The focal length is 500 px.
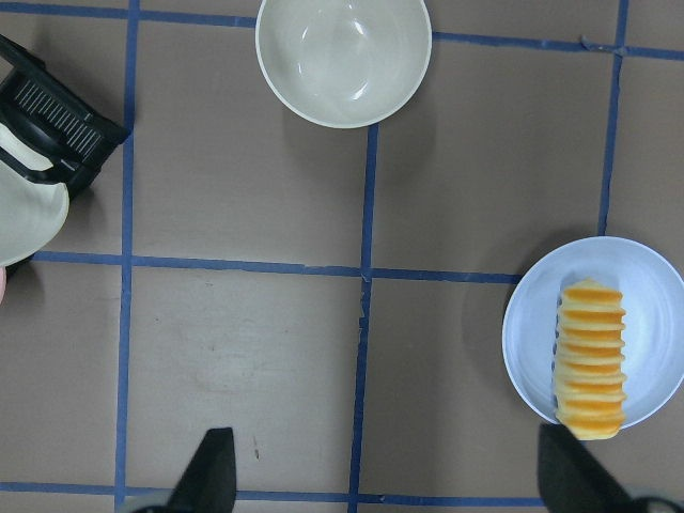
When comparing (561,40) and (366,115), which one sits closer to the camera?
(366,115)

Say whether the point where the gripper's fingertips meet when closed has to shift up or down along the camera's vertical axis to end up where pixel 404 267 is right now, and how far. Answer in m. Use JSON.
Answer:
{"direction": "up", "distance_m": 0.048}

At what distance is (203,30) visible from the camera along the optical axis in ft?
1.59

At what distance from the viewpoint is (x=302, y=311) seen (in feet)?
1.67

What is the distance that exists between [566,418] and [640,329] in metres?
0.13

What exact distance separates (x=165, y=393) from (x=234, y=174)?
23.4 centimetres

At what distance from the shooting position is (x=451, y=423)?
523 millimetres

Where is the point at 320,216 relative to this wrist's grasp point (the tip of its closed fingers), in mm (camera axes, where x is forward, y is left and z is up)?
(342, 37, 100)

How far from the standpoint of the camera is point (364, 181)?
50.2 cm

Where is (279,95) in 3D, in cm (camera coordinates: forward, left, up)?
(43.8, 5.8, 14.4)

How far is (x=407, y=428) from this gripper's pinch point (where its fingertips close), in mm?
384

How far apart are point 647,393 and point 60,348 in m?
0.60

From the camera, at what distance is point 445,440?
1.718ft

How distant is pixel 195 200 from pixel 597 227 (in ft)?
1.36

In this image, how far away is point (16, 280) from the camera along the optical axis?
492mm

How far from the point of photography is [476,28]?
496mm

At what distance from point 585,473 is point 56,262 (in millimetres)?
512

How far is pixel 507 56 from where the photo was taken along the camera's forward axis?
500mm

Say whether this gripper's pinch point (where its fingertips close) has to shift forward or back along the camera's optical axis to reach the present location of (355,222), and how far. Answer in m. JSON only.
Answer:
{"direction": "forward", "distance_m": 0.344}

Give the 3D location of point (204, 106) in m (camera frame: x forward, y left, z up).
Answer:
(0.489, 0.138, 0.150)

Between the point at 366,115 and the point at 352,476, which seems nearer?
the point at 366,115

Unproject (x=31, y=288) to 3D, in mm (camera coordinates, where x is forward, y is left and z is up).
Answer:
(493, 313, -29)

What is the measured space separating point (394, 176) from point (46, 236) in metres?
0.32

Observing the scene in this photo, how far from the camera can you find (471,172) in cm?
50.6

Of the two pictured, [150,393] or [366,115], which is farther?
[150,393]
